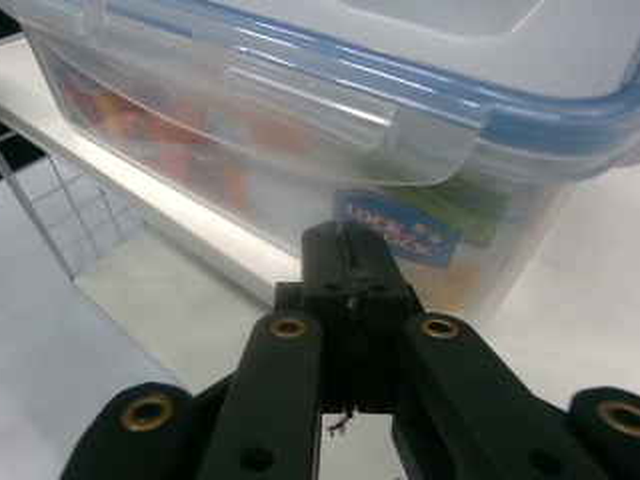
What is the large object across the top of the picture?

It is a clear plastic storage box with a blue-edged lid.

Are the camera and the container seen at x=293, y=151 more than 8 centimetres apart? True or false?

true

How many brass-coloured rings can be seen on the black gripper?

Four rings

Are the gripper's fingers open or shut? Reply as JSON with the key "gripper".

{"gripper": "shut"}

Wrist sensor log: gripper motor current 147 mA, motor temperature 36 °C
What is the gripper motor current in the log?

The gripper motor current is 147 mA.

